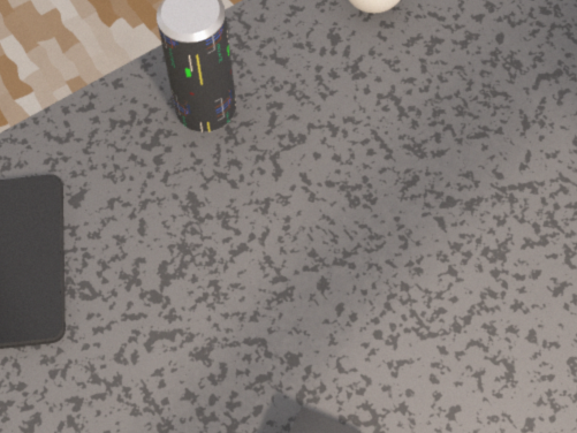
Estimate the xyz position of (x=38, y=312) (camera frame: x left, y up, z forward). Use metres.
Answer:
(0.197, -0.076, 0.862)

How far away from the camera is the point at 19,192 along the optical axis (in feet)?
3.003

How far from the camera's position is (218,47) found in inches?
33.65

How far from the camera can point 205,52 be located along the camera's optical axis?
849 mm

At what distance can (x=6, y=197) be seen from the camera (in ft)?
2.997

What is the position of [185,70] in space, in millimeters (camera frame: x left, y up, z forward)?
(81, 115, 867)

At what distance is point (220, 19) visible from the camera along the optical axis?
33.08 inches

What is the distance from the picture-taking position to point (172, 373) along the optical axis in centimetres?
84.4

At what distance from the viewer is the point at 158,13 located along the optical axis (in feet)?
2.773

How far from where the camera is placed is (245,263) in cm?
88.8

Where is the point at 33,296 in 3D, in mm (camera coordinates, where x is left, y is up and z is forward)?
(202, -64, 869)

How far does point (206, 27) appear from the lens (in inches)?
32.85
